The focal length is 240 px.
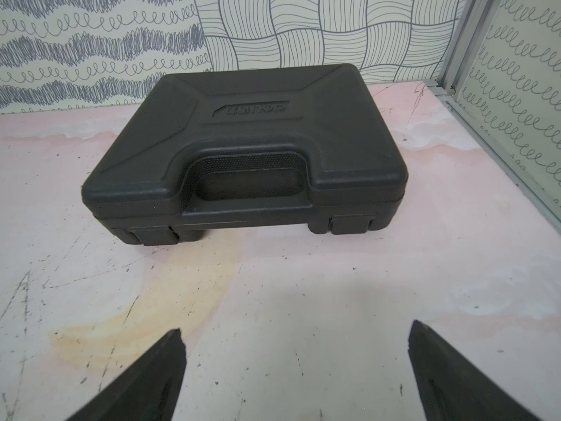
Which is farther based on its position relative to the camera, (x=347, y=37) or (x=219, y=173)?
(x=347, y=37)

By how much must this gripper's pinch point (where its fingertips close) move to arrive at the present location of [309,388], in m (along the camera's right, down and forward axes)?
(0.011, 0.050, 0.046)

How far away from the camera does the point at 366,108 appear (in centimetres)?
20.3

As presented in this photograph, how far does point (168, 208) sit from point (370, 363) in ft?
0.54

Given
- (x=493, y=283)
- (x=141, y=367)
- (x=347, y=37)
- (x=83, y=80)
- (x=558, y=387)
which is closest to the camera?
(x=141, y=367)

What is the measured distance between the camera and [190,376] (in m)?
0.15

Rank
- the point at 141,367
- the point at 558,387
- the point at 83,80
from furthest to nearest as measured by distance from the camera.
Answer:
the point at 83,80 → the point at 558,387 → the point at 141,367

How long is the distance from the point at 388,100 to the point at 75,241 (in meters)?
0.41

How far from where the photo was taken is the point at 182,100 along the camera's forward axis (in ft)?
0.77

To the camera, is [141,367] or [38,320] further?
[38,320]

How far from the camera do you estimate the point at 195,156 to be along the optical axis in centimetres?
18.5

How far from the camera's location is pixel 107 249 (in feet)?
0.71

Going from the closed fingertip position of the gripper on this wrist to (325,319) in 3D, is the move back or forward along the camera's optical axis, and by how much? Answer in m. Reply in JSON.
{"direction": "forward", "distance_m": 0.069}

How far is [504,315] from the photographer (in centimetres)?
15.4

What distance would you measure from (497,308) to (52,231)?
1.233 feet

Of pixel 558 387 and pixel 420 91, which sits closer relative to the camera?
pixel 558 387

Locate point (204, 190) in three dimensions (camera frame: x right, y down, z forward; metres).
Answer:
(-0.061, -0.015, 0.196)

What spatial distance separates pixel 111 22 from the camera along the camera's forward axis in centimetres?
33.3

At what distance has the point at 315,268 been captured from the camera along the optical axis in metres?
0.19

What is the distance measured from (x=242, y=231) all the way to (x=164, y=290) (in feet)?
0.24

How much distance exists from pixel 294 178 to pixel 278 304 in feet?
0.29

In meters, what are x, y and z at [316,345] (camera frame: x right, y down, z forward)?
(0.024, 0.083, 0.156)

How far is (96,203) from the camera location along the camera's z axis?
0.17 m

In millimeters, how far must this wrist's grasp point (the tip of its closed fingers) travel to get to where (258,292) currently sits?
88

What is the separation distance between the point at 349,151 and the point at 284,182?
5.5 centimetres

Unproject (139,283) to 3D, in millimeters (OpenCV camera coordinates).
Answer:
(-110, 53, 194)

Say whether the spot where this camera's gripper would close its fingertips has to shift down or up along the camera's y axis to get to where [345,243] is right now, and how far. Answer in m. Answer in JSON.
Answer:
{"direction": "up", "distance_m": 0.023}
